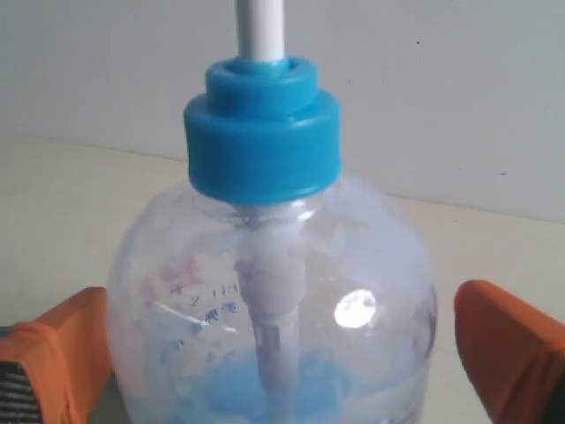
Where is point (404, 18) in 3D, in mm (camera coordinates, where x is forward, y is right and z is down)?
(397, 112, -160)

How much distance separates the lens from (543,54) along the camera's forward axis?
14.45 inches

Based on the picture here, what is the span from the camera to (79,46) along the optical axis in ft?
1.828

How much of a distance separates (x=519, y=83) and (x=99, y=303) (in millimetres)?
394

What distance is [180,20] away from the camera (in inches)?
19.11

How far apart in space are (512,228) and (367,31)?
0.233 m

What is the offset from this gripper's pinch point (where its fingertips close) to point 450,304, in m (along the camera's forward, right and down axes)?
(0.215, 0.128, 0.050)

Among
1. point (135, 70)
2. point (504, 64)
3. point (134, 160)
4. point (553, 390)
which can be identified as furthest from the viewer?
point (134, 160)

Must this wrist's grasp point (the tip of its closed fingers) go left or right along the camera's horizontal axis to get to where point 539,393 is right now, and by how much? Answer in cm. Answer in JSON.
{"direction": "right", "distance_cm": 4.9}

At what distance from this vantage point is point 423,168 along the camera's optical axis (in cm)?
45.8

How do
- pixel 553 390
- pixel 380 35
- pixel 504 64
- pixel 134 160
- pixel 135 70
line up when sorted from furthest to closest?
pixel 134 160 → pixel 135 70 → pixel 380 35 → pixel 504 64 → pixel 553 390

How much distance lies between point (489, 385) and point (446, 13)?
356 millimetres

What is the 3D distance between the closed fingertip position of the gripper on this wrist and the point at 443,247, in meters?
0.313

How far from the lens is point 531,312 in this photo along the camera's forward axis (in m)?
0.097

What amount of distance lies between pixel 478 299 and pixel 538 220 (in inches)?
14.96

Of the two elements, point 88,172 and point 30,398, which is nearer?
point 30,398

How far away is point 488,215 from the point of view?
17.29 inches

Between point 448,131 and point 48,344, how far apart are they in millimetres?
411

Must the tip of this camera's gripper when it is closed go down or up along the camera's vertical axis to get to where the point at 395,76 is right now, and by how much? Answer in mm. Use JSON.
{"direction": "up", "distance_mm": 149}

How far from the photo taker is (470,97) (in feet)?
1.333

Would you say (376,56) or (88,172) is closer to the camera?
(376,56)

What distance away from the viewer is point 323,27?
0.430m

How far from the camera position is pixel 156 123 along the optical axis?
1.863ft

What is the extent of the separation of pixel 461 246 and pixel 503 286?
56 millimetres

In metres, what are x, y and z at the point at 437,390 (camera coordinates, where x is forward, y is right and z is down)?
(0.271, 0.096, 0.121)

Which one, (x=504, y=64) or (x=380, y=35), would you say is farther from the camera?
(x=380, y=35)

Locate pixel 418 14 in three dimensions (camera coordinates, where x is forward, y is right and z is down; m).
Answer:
(0.391, 0.123, -0.161)
